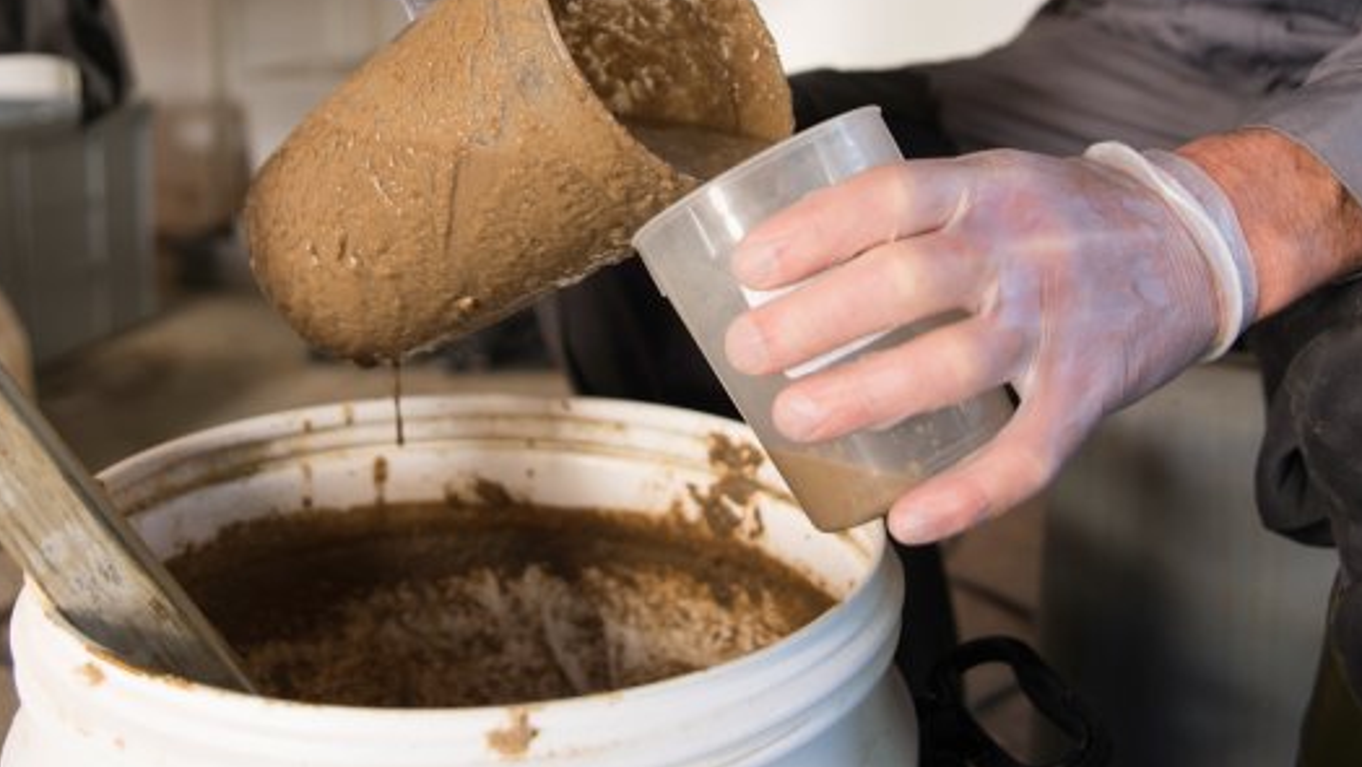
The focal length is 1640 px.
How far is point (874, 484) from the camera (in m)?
0.556
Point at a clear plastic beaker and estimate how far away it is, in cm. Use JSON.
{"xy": [721, 300], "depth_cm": 54.9}
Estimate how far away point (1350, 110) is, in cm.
62.1
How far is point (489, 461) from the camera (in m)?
0.785
